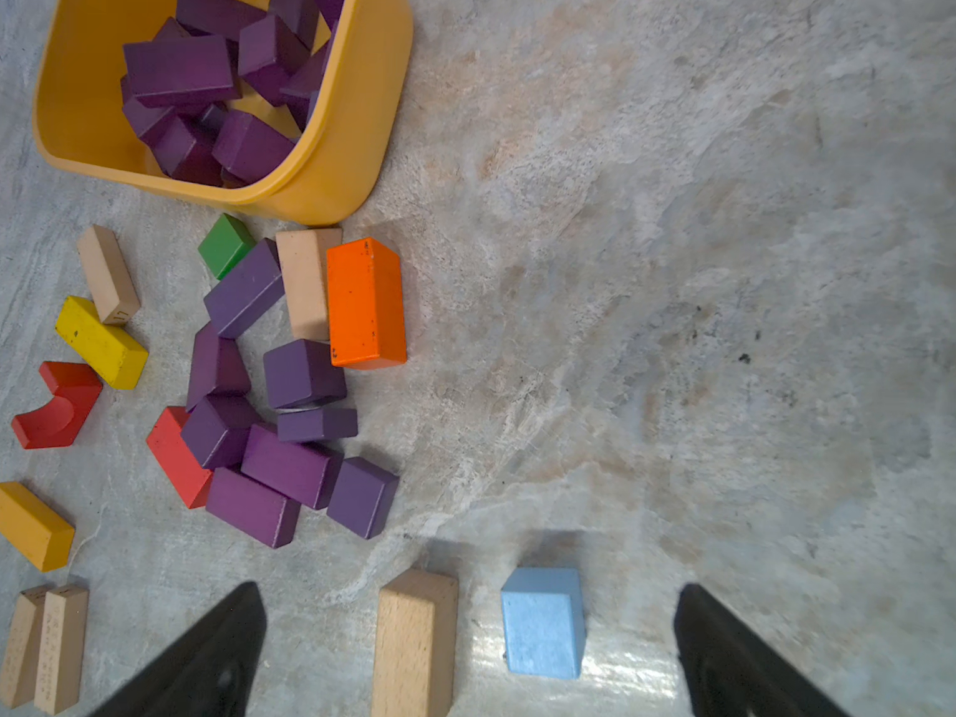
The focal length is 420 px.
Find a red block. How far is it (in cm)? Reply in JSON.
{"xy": [173, 454], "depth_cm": 28.5}
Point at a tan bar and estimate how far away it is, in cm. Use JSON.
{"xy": [414, 648], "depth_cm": 20.3}
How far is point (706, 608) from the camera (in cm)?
8.5
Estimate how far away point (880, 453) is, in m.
0.174
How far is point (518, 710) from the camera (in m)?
0.212
